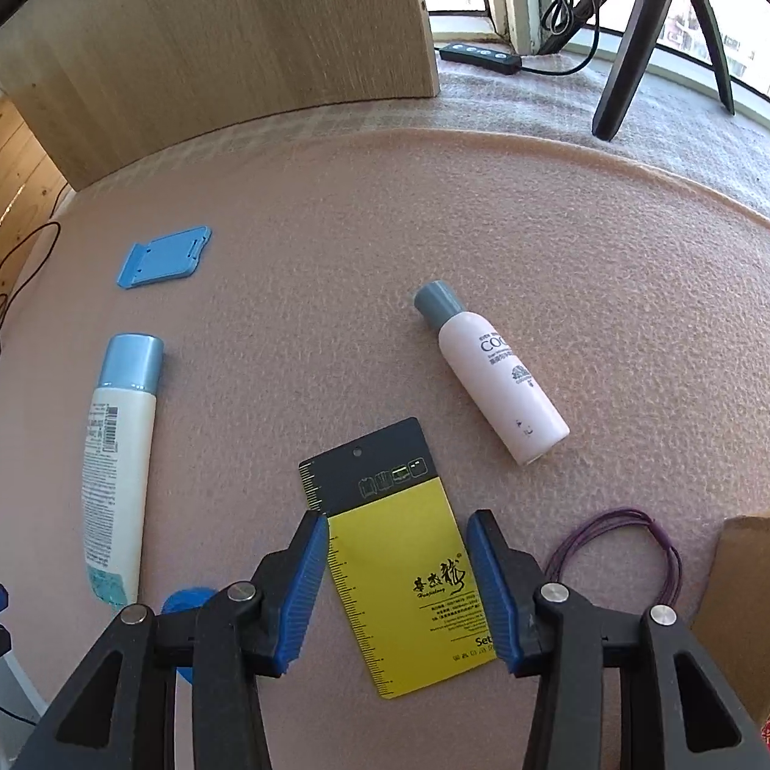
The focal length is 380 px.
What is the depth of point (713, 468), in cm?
10.5
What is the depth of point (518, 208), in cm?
14.6
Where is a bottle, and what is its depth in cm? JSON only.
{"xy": [501, 387], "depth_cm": 11.4}
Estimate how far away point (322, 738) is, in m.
0.12
